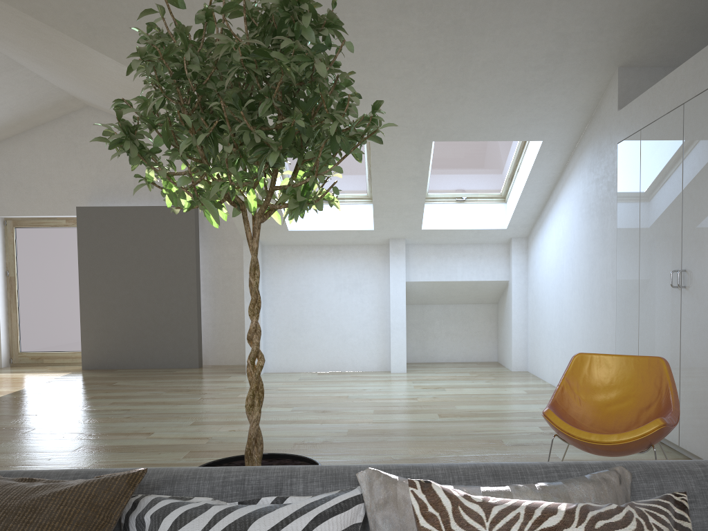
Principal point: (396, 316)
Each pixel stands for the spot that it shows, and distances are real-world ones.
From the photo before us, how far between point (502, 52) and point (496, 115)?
774 millimetres

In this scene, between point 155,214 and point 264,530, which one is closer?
point 264,530

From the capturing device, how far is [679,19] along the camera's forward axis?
445 cm

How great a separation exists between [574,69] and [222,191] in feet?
13.5

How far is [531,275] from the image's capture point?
768cm

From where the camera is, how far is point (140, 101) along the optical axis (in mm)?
1863

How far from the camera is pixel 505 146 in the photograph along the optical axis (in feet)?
21.6

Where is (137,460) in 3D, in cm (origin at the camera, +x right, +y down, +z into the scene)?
(-169, 94, 401)

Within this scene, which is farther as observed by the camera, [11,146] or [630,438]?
[11,146]

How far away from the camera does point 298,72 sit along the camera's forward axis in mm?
1525

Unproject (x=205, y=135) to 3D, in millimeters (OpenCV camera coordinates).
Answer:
(-489, -461, 1567)

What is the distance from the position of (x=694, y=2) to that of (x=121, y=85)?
4927 mm

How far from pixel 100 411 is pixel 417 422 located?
2.93 meters

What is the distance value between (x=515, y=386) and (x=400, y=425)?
2252mm

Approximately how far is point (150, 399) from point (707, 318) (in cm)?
507

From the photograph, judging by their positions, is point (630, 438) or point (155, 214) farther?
point (155, 214)

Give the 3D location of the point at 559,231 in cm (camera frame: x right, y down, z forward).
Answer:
(173, -90, 650)

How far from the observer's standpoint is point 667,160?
407cm

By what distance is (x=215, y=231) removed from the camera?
28.7 feet

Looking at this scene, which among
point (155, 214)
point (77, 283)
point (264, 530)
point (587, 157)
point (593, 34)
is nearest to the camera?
point (264, 530)

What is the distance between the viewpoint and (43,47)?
17.5 feet

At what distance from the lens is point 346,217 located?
755 cm

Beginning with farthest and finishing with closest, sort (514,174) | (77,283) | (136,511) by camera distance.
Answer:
(77,283) > (514,174) > (136,511)
